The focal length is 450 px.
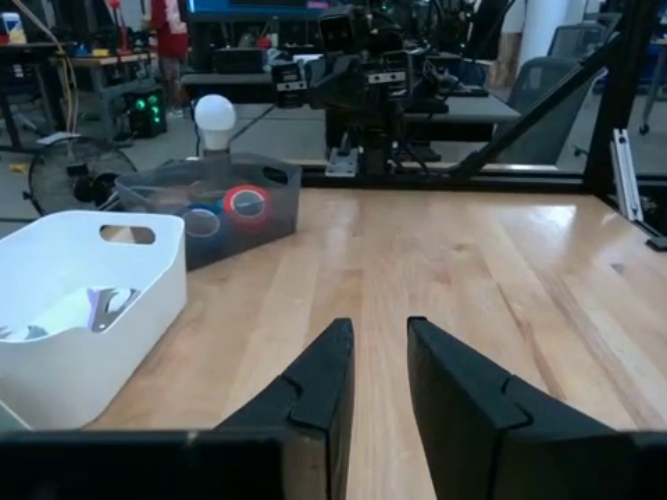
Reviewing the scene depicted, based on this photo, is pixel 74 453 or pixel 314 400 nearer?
pixel 74 453

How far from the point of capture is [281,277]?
479 millimetres

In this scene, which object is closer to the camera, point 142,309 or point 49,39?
point 142,309

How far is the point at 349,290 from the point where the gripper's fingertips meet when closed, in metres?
0.346

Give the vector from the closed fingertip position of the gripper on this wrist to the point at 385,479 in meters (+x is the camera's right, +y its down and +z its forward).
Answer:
(0.020, 0.114, 0.151)

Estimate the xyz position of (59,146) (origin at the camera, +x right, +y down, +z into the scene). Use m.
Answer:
(-1.508, -0.568, 2.464)

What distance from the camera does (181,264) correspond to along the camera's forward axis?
40.5cm

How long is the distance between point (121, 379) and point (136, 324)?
0.041m

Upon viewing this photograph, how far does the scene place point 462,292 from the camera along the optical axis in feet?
1.481

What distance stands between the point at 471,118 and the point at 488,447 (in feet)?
3.394

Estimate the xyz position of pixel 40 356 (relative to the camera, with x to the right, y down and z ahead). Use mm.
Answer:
(-166, 60, 253)

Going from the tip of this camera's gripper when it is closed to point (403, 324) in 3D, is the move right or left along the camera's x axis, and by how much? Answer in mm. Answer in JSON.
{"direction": "right", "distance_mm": 52}

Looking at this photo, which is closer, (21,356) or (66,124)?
(21,356)

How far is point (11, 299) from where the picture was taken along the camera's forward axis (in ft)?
1.225

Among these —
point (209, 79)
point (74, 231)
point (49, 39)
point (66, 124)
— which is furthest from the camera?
point (66, 124)

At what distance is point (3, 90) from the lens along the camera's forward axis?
3.937 metres

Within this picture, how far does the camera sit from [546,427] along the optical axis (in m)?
0.058

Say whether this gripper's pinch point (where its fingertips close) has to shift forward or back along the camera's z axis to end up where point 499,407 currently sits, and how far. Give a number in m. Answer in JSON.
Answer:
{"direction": "back", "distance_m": 0.046}

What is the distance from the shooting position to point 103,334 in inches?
11.67

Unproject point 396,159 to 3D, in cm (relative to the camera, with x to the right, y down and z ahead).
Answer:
(10.8, -15.5, 76.8)

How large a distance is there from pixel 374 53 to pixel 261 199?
0.762 feet

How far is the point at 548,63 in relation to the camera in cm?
141.5

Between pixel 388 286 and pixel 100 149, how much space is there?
2.495 meters

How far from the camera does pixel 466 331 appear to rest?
1.288 feet

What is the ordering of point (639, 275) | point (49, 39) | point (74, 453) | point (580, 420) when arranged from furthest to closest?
point (49, 39)
point (639, 275)
point (580, 420)
point (74, 453)

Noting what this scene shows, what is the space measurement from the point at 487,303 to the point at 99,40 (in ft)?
16.540
